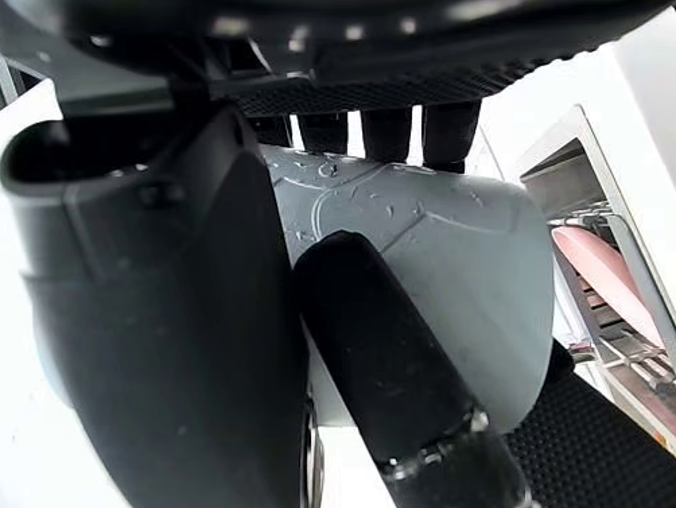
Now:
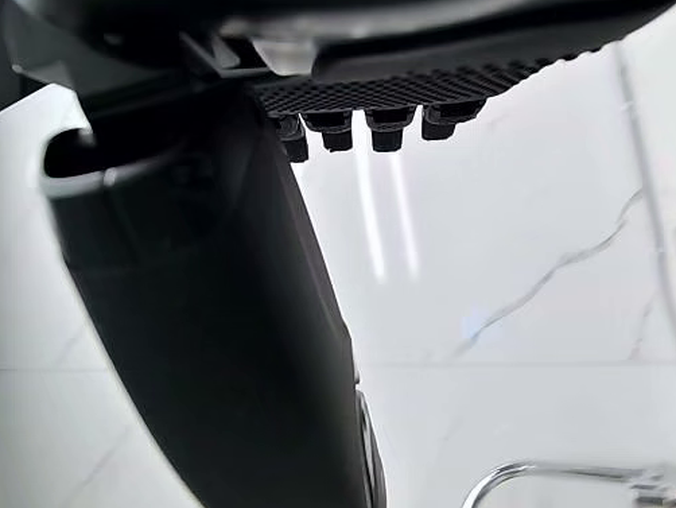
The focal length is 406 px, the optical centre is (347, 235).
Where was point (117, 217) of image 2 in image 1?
on the gripper
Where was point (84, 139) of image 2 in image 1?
on the gripper
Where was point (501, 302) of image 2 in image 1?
hidden
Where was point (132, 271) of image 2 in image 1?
on the gripper
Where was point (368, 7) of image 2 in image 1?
on the gripper
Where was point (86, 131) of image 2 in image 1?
on the gripper
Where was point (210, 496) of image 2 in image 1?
on the gripper
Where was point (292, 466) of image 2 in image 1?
on the gripper
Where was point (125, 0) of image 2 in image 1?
on the gripper
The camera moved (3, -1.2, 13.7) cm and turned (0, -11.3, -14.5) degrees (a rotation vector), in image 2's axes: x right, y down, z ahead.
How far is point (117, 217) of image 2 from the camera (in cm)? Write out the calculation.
Same point in image 1: it moves with the camera, so can't triangulate
Depth by eye: about 4.8 cm
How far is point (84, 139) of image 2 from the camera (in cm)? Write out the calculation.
Same point in image 1: it moves with the camera, so can't triangulate
Depth by eye: about 5.1 cm
